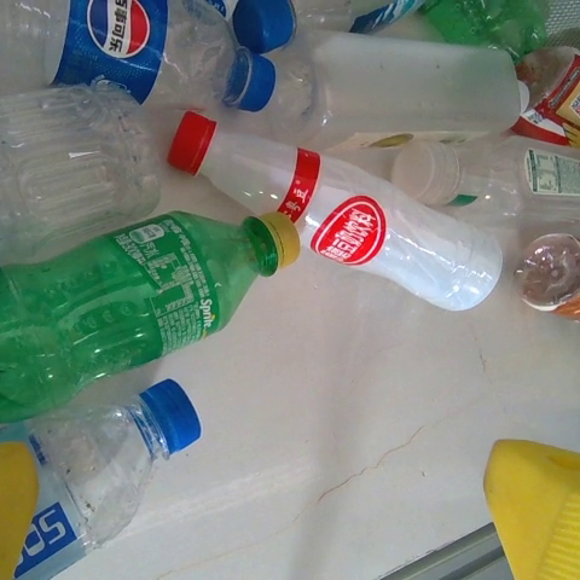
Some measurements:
Viewing this photo on a small screen that starts at the top and scrolls down, which of the Pepsi-labelled bottle at pixel 143,36 or the blue cap at pixel 174,416 comes into view first?
(a) the Pepsi-labelled bottle
(b) the blue cap
a
If the robot turns its camera a little to the left, does the blue cap at pixel 174,416 move toward the middle of the view?
(a) no
(b) yes
b
Compared with the spot now at the image centre, does the red cap at pixel 191,143 slip out of the picture later or earlier when the camera turns right?
(a) earlier
(b) later
a
Tracing a straight line with your finger from the red cap at pixel 191,143 toward the yellow cap at pixel 285,239, do you move left or right?
(a) left
(b) right
b
Dragging the mouse pointer from the yellow cap at pixel 285,239 to the blue cap at pixel 174,416 in this image, which way would it move, right or left?
(a) left
(b) right
a
